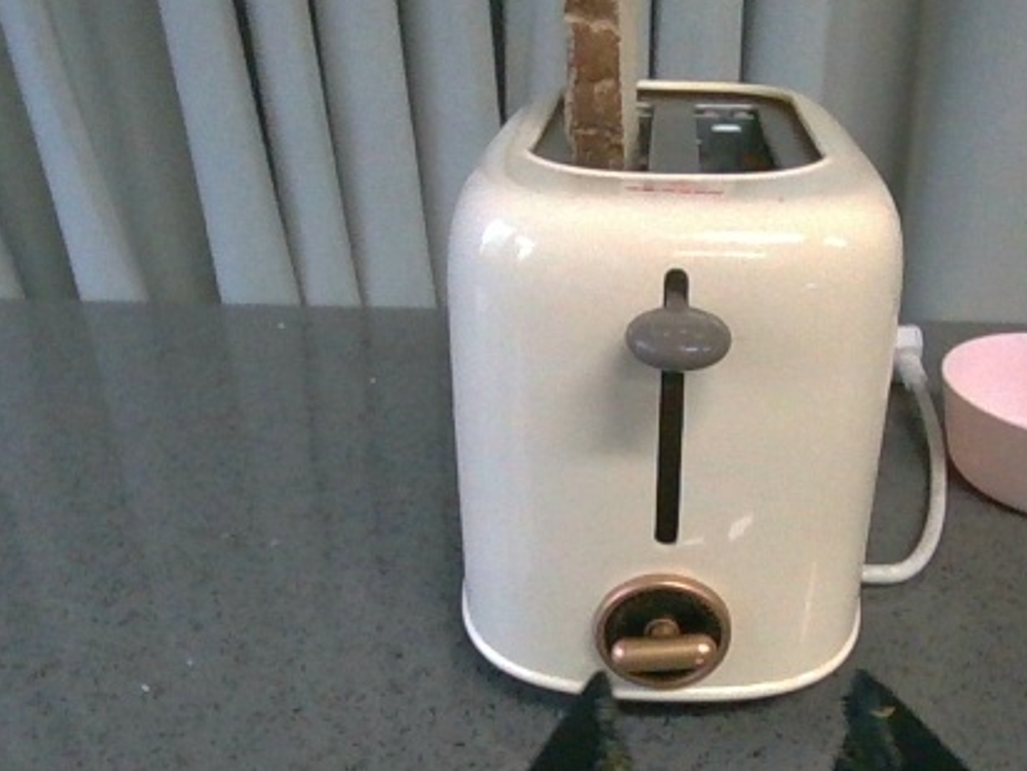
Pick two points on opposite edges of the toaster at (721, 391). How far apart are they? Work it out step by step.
Real size ≈ 11.9 cm
Endpoints: (453, 391), (888, 391)
Apparent size = 888 − 453 = 435 px
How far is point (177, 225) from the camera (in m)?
0.64
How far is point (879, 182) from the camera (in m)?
0.27
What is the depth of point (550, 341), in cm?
25.0
